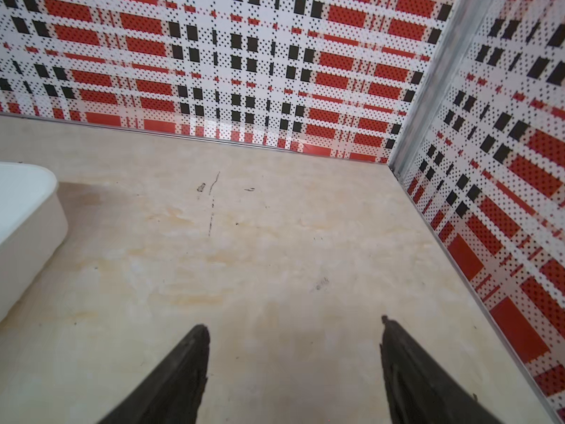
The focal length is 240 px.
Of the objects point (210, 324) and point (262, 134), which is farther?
point (262, 134)

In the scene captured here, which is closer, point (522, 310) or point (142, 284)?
point (142, 284)

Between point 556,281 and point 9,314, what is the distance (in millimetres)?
554

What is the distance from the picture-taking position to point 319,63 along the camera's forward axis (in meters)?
0.459

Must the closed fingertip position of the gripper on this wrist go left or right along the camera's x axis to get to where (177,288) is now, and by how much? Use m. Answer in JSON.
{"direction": "left", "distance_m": 0.120}

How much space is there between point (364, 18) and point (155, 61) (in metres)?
0.395

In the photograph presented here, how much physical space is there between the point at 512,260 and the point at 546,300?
0.175ft

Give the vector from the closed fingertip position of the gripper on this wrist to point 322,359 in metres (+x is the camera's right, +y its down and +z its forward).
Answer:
(0.030, 0.079, 0.129)

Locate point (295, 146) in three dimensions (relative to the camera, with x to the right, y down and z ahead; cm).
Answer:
(3.1, -14.3, 55.3)

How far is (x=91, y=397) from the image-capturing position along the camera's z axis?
182 millimetres

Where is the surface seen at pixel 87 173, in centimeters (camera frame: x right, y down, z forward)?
(-32.0, -5.9, 39.8)

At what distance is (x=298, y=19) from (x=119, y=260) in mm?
452

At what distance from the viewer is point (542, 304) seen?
0.887ft

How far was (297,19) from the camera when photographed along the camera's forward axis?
420 mm

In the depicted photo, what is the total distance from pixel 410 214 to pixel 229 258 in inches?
12.56

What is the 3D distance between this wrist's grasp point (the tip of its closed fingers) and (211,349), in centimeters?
15.9

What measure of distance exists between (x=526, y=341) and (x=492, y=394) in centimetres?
12.5

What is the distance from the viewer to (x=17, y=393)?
0.181 meters

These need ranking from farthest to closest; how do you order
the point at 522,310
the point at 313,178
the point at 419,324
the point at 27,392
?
the point at 313,178 → the point at 522,310 → the point at 419,324 → the point at 27,392

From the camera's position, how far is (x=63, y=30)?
0.432 m

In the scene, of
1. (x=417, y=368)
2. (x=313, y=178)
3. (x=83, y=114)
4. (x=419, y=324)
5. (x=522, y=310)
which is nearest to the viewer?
(x=417, y=368)

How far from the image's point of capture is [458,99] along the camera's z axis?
1.373 feet

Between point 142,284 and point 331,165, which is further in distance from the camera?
point 331,165

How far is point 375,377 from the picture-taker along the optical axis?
0.216m

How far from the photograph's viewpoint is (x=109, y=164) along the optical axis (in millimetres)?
425

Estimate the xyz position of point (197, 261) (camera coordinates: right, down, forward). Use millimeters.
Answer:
(-102, 56, 289)

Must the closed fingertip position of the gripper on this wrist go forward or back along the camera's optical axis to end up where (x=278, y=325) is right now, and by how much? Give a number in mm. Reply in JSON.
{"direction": "forward", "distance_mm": 148}
